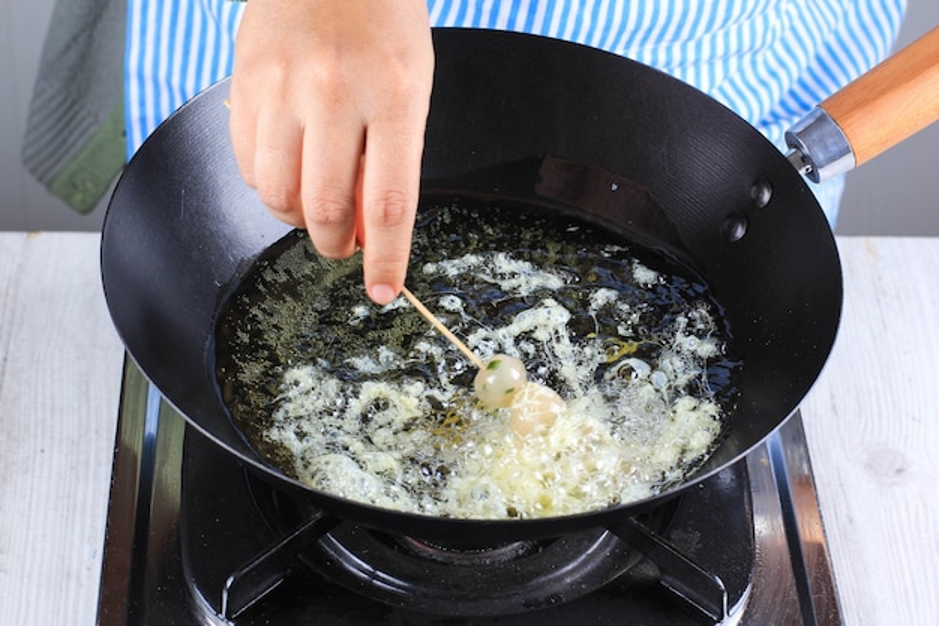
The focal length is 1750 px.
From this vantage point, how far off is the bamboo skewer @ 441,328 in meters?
0.697
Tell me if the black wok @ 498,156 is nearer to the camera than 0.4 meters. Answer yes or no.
No
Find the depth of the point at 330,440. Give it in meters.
0.706
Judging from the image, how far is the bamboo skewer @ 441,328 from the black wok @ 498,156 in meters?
0.162
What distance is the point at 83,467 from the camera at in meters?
0.747
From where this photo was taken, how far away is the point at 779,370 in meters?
0.721
